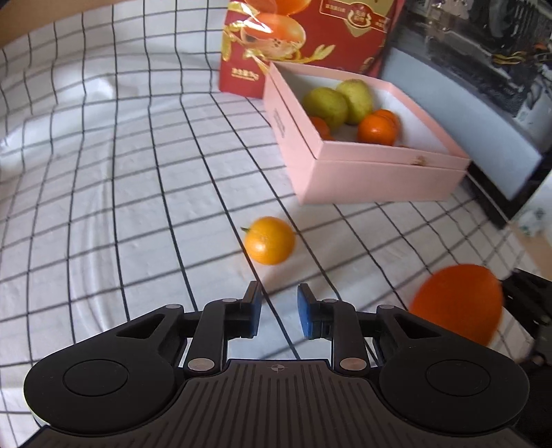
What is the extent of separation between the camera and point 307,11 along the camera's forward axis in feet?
0.793

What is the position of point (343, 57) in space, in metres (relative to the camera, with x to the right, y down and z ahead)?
(0.094, -0.241, 0.299)

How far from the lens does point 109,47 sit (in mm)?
240

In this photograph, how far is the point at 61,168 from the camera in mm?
210

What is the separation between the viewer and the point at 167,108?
0.303 m

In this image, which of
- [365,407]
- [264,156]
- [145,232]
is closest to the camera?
[365,407]

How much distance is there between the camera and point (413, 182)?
0.755ft

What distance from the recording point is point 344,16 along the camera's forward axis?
0.250 m

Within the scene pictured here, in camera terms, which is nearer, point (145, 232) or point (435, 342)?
point (435, 342)

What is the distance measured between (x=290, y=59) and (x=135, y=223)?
28.0 cm

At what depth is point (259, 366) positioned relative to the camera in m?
0.061

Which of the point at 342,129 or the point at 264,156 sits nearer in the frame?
the point at 264,156

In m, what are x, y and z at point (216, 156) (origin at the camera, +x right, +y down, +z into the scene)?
(-0.061, -0.072, 0.250)

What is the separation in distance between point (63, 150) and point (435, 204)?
46.0 centimetres

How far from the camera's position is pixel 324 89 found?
26.7 cm

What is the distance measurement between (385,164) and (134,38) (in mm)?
375

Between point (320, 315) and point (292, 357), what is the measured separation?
2.53 inches

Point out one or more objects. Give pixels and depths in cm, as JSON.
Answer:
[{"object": "small orange", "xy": [269, 240], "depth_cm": 16.7}]
